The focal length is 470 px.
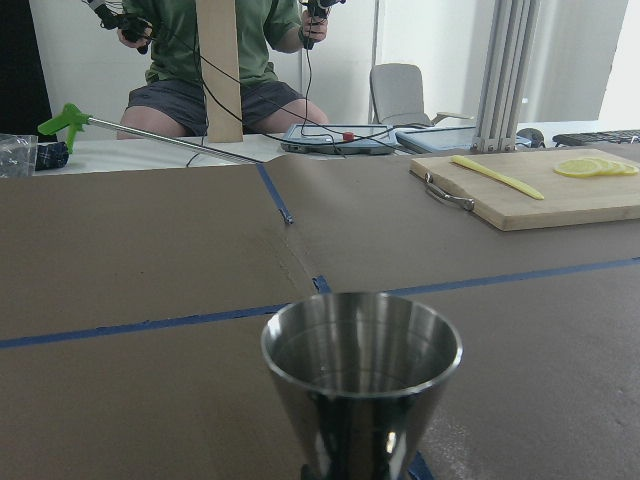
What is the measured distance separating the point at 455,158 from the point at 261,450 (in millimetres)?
528

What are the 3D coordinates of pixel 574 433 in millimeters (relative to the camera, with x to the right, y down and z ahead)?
(135, 101, 246)

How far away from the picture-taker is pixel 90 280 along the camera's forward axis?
0.388m

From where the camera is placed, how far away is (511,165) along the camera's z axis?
656 millimetres

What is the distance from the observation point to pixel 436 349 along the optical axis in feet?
0.595

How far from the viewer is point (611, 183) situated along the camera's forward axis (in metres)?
0.585

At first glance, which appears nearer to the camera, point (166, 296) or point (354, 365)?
point (354, 365)

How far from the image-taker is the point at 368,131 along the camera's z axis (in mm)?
1269

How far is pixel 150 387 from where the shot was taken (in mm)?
274

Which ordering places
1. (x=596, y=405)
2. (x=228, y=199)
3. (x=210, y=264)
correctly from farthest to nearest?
(x=228, y=199), (x=210, y=264), (x=596, y=405)

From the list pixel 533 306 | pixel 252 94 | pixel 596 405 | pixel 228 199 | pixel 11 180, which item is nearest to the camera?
pixel 596 405

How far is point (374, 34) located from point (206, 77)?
1.649 m

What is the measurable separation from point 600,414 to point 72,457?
0.281m

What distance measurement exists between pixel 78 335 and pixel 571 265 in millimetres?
409

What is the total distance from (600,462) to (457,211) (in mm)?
343

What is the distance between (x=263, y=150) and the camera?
1200 mm

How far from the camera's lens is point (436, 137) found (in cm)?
122.3

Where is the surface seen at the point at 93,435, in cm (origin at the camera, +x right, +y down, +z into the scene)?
(-11.9, 10.1, 24.2)

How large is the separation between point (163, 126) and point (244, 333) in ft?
4.076

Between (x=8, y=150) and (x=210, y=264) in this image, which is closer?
(x=210, y=264)

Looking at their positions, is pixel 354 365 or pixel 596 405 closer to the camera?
pixel 354 365

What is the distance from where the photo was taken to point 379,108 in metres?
2.230

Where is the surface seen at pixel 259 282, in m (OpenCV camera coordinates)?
(-0.051, 0.033, 0.387)
